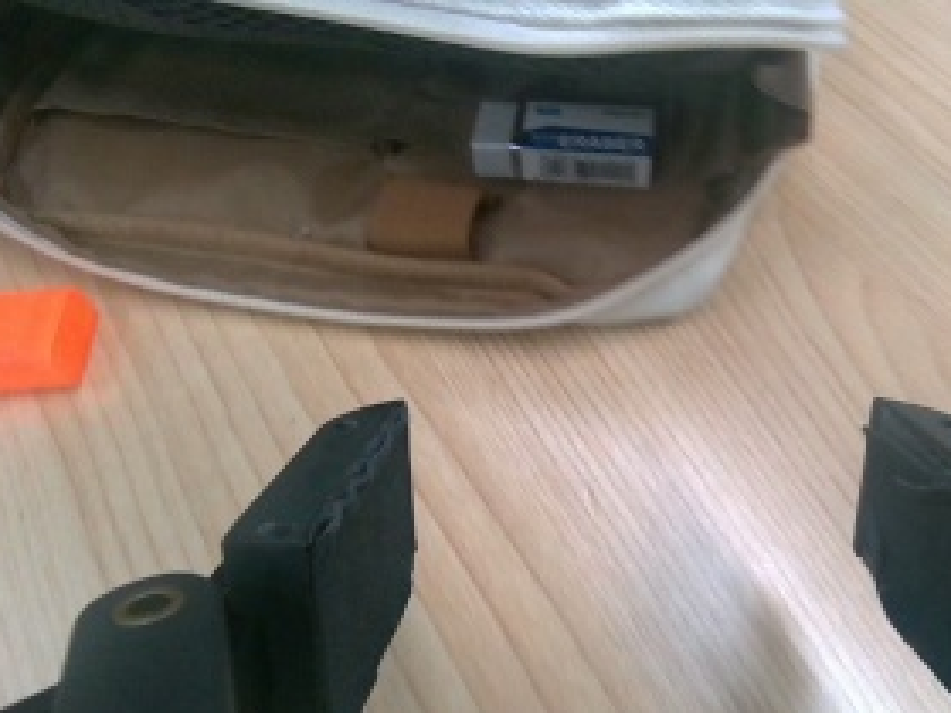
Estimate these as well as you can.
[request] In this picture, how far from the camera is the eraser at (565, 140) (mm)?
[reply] 175 millimeters
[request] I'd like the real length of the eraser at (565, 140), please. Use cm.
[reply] 4.4 centimeters
